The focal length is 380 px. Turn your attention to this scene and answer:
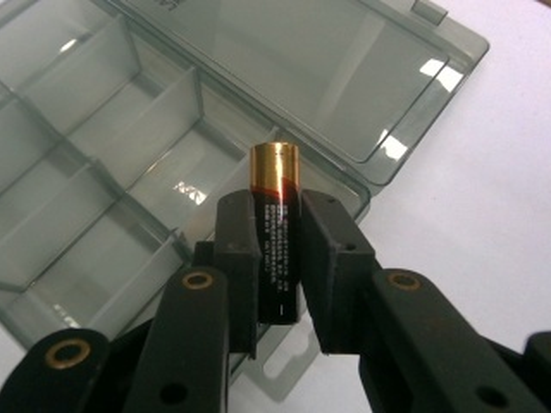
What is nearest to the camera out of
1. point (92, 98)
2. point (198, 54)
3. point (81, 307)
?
point (81, 307)

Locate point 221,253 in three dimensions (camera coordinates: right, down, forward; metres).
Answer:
(-0.010, 0.009, 0.069)

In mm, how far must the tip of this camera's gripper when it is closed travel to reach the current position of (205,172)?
91

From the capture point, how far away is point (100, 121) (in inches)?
7.78

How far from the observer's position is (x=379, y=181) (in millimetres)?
200

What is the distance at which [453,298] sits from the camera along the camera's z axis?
0.18 m

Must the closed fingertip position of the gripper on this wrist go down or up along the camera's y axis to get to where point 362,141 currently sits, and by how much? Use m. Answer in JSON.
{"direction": "up", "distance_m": 0.041}

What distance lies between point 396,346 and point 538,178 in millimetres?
197

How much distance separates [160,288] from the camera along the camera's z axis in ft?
0.56

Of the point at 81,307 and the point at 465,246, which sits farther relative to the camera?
the point at 465,246

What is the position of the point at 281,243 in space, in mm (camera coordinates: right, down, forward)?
(1, 9, 89)

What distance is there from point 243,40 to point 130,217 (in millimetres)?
126

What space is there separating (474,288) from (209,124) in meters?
0.16

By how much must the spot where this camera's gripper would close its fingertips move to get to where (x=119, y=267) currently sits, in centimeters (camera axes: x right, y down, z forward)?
(-7.3, 2.3, 6.1)

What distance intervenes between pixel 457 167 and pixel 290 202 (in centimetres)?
15.1

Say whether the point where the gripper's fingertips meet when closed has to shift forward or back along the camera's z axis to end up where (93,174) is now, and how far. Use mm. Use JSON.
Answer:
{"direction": "forward", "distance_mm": 40}

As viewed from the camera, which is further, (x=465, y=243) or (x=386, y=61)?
(x=386, y=61)

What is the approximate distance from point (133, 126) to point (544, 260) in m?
0.21

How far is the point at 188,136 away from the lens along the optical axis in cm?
19.9

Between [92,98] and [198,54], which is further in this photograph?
[198,54]

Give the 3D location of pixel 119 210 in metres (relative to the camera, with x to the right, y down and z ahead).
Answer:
(-0.078, 0.002, 0.181)

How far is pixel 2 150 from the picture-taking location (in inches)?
6.41

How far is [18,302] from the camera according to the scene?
0.540 feet

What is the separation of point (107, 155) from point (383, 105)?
0.15 meters

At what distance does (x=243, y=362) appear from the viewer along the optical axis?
13.3 centimetres

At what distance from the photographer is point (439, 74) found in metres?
0.23

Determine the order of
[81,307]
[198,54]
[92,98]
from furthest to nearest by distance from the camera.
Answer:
[198,54], [92,98], [81,307]
